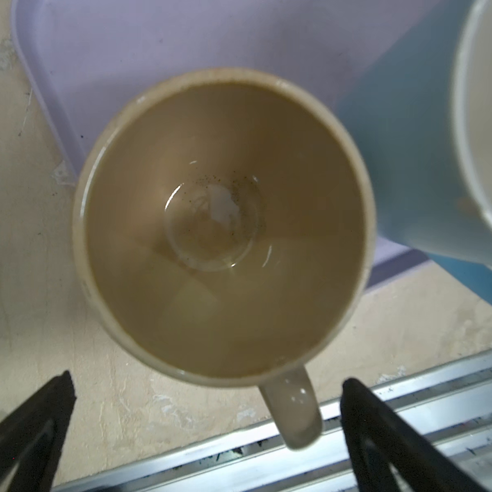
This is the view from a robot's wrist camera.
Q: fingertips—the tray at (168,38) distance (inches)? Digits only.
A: 6.6
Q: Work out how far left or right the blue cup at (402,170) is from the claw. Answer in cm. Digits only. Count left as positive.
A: -5.6
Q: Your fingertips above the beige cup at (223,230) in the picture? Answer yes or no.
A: No.
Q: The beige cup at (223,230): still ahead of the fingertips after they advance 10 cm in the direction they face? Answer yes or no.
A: No.
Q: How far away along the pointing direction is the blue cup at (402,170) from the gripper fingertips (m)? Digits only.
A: 0.014
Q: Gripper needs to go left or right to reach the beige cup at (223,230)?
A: right
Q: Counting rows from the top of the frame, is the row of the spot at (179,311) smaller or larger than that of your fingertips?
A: Smaller.
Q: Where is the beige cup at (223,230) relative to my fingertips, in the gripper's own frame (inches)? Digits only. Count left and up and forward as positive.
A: [-0.4, 1.0, 2.9]
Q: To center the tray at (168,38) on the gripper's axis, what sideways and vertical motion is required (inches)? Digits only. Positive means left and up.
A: [0.7, 4.4]
